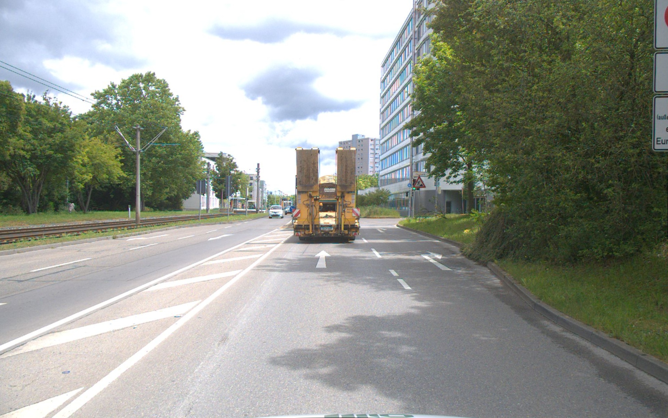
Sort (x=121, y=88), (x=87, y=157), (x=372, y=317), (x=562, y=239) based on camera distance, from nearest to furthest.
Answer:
(x=372, y=317), (x=562, y=239), (x=87, y=157), (x=121, y=88)

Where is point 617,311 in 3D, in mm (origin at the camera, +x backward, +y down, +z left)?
(-7195, 1287, -3564)

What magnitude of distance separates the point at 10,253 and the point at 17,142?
2199 centimetres

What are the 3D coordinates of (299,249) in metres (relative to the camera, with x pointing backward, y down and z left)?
(-18.00, 1.33, 1.29)

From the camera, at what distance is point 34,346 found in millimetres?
5969

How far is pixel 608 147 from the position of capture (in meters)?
10.4

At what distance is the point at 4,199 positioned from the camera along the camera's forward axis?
54.9 meters

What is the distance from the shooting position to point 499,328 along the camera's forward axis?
7.15 metres

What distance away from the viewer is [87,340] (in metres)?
6.17

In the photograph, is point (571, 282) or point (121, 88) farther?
point (121, 88)

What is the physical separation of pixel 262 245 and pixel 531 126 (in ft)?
36.9

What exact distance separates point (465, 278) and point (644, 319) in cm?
497

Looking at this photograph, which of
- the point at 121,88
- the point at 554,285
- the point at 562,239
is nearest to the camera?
the point at 554,285

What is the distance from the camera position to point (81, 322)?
711cm

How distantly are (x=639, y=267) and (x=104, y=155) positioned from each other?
156ft

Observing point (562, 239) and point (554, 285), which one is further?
point (562, 239)

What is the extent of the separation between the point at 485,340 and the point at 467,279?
16.7 ft

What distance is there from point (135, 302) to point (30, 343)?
8.30 ft

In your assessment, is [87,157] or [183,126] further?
[183,126]

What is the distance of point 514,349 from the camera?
613 centimetres

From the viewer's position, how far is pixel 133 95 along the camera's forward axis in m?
72.5

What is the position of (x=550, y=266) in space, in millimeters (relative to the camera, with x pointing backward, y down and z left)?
(-11299, 1175, -4255)

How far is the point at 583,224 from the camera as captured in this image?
1080cm
